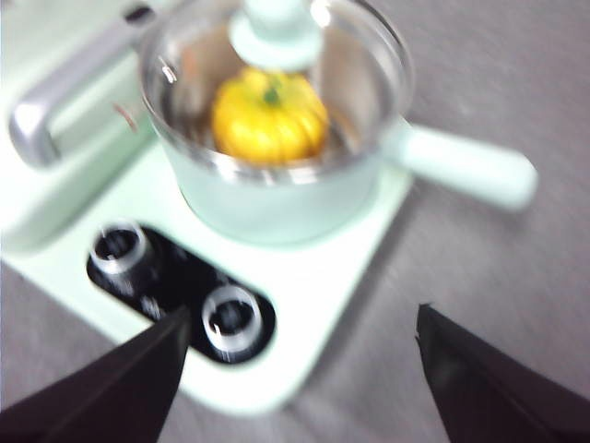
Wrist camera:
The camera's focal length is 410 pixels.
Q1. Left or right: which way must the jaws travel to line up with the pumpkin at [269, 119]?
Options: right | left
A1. left

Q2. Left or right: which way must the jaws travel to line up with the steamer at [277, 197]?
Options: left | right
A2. left

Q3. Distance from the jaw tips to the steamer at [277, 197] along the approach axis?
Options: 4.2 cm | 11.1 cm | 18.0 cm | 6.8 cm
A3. 11.1 cm

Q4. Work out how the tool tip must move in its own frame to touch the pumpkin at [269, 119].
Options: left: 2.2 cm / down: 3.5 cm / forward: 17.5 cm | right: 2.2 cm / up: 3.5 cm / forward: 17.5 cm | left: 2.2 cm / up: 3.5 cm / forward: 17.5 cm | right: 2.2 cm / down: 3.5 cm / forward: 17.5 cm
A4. left: 2.2 cm / up: 3.5 cm / forward: 17.5 cm

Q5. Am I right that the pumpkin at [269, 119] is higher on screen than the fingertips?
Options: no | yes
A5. yes

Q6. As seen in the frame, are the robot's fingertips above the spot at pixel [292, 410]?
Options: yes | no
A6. yes

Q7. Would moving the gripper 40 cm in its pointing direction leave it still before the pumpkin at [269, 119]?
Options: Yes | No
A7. No

